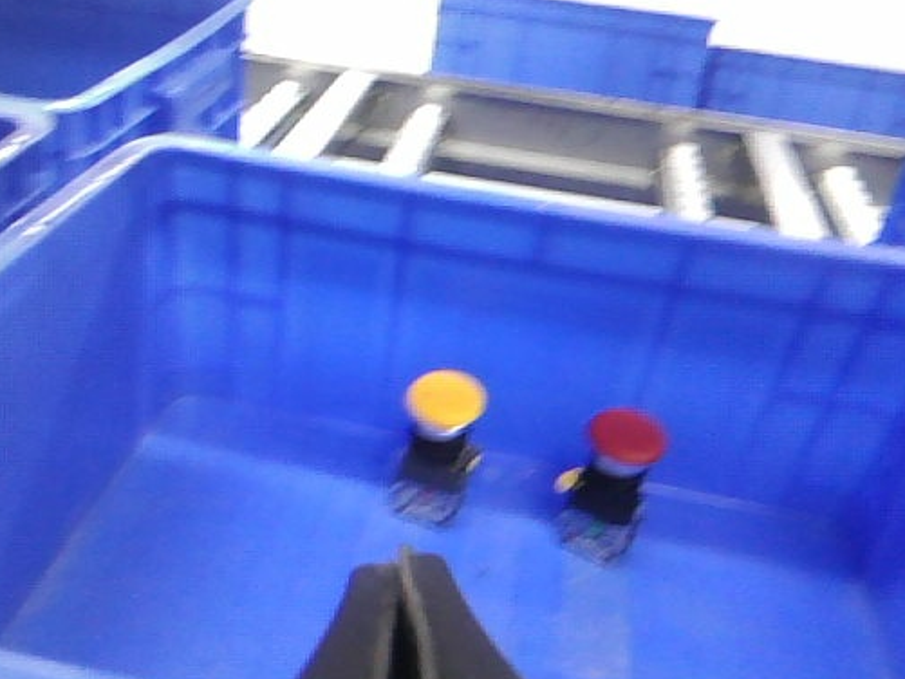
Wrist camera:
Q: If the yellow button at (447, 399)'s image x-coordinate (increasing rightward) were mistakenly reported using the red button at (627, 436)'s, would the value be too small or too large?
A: too large
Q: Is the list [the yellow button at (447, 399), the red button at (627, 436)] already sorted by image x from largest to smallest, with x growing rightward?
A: no
